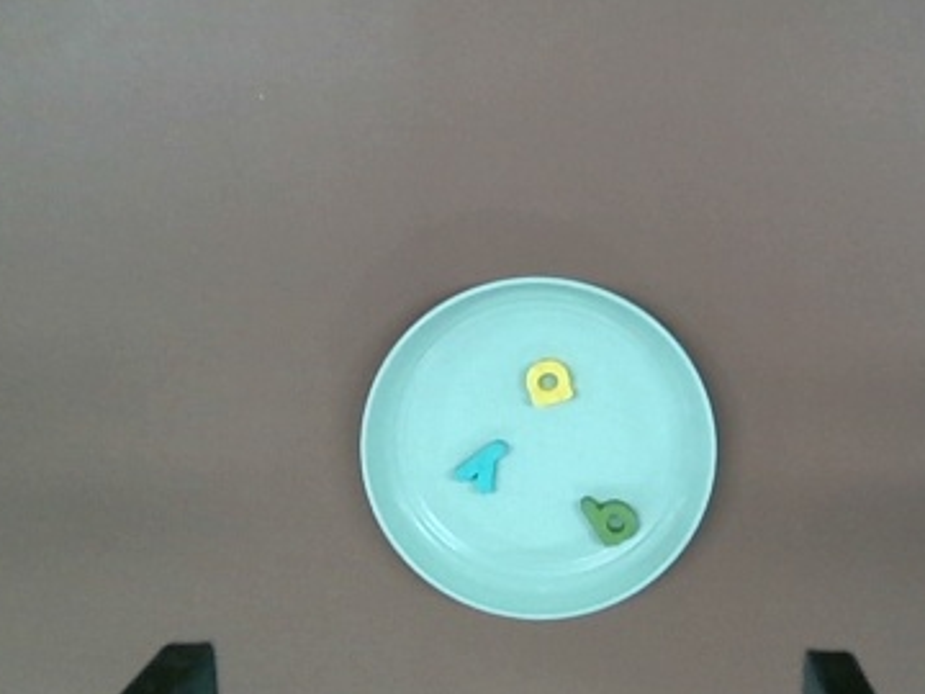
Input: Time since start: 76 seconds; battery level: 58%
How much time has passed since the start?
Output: 76 seconds have passed since the start.
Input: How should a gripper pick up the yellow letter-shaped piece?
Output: Pinch it gently by its sides
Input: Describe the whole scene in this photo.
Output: A round, pale turquoise plate sits on a plain brownish-grey surface. Three small letter-shaped pieces rest on it: one yellow, one blue and one green. Two dark gripper tips show at the bottom edge of the photo.
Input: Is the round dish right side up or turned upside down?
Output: It is right side up, with its inside facing the camera.
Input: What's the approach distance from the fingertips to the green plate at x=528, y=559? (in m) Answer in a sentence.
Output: Ignoring sideways offset, the green plate at x=528, y=559 is ahead of the fingertips along the gripper's pointing direction by 0.408 meters.
